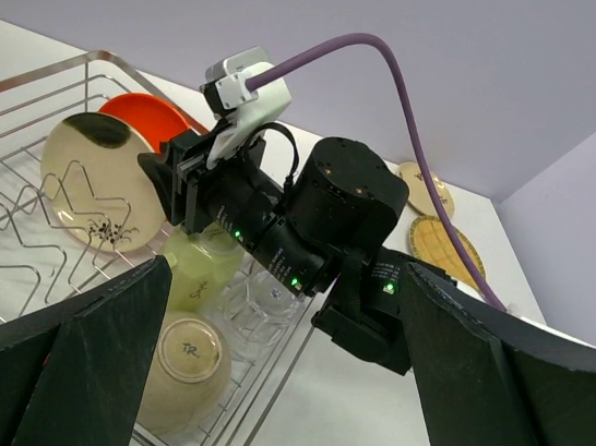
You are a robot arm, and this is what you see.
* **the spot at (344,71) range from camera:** 73.2 centimetres
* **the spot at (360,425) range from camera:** 52.8 centimetres
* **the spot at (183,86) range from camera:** 72.7 centimetres
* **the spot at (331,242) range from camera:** 29.2 centimetres
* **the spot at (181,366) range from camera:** 37.4 centimetres
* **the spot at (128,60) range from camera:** 68.2 centimetres
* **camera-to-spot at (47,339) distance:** 8.0 centimetres
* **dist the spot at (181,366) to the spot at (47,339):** 31.7 centimetres
